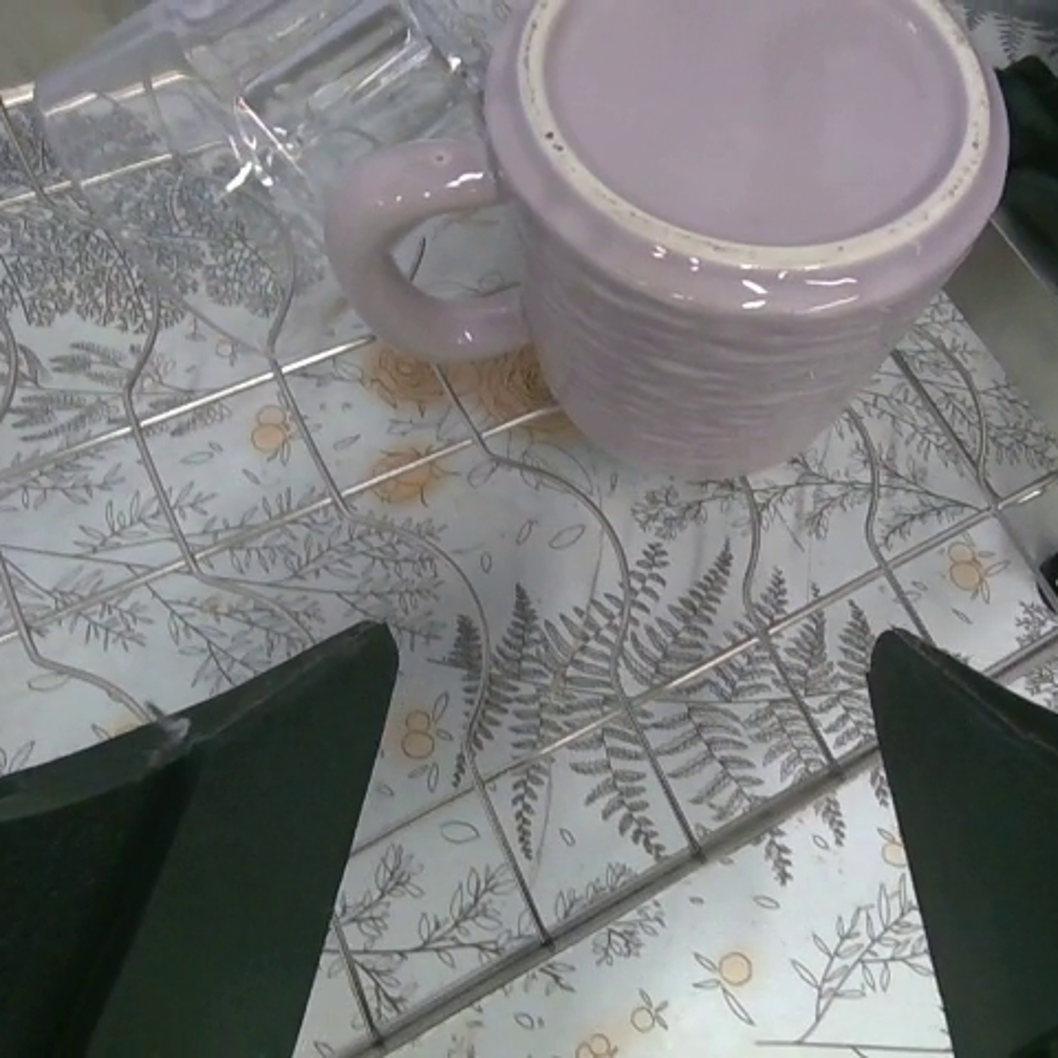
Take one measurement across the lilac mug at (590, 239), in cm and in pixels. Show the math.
Actual size ≈ 13.1 cm
Edges: (327, 239), (973, 239)
Size in pixels = 973 - 327 = 646 px
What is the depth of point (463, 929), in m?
0.225
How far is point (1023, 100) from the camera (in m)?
0.317
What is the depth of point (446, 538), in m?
0.263
